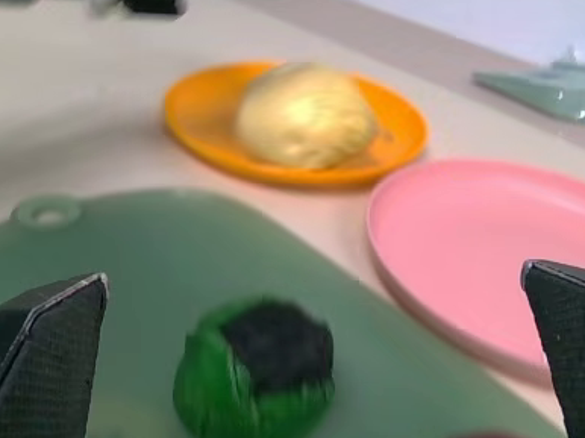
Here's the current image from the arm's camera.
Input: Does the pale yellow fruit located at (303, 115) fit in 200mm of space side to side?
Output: yes
